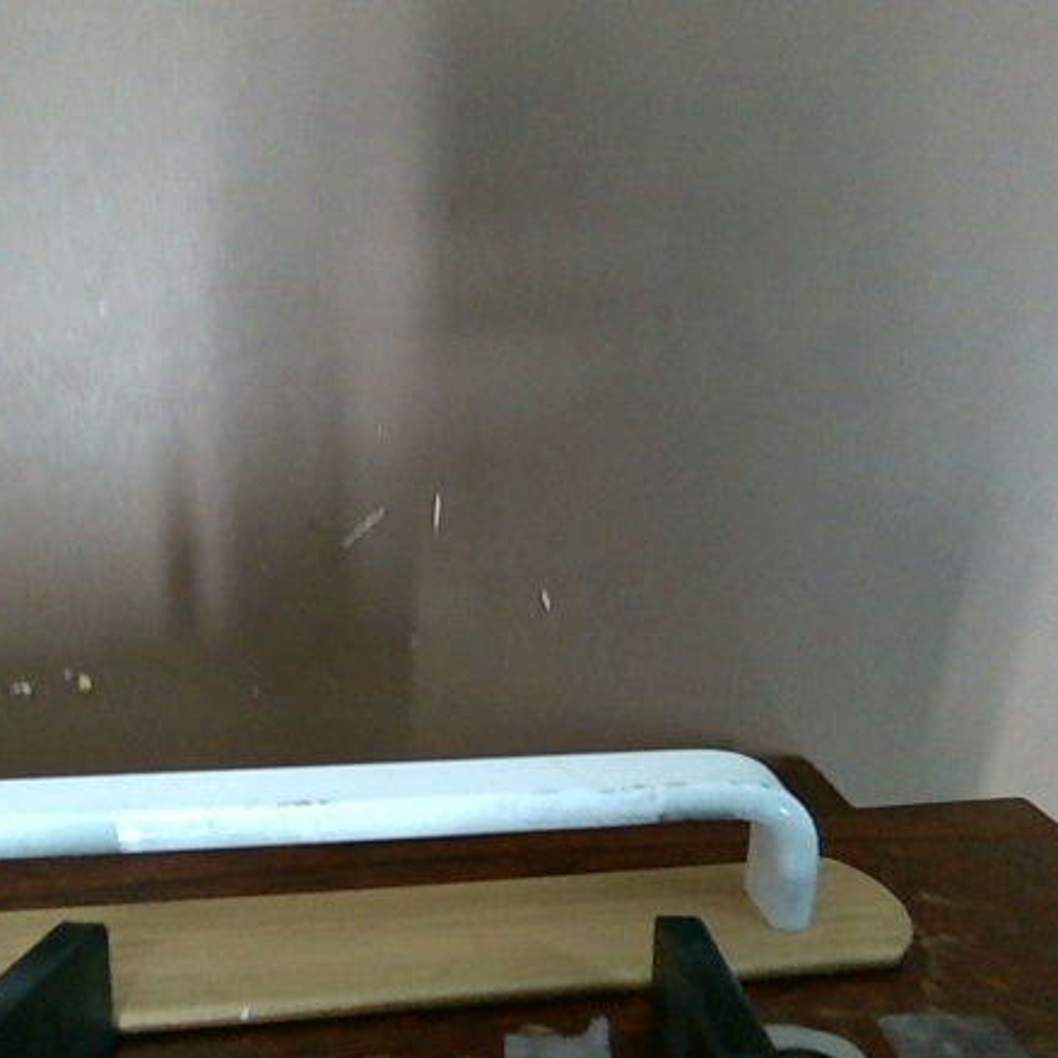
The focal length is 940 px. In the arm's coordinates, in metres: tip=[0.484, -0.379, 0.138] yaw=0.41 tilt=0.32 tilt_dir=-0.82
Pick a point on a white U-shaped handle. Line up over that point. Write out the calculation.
White U-shaped handle: pixel (300, 815)
Spot straight below the gripper: (354, 612)
Error right in the image ≈ -0.013 m
Error up in the image ≈ 0.018 m, after correcting for the viewing angle (in raw pixels, the point is below the landing spot)
Image right, in the arm's axes = (cos(yaw), sin(yaw)) = (cos(0.41), sin(0.41)) = (0.917, 0.399)
Image up, in the arm's axes = (-sin(yaw), cos(yaw)) = (-0.399, 0.917)
Move = error right × image right + error up × image up = -0.013 × (0.917, 0.399) + 0.018 × (-0.399, 0.917) = (-0.019, 0.011) m
Target = tip + move = (0.484, -0.379) + (-0.019, 0.011) = (0.465, -0.368) m
Distance to move = √((-0.019)² + 0.011²) = 0.022 m
Lined up before moving (within 0.02 m)? 0.022 ≥ 0.02, so no
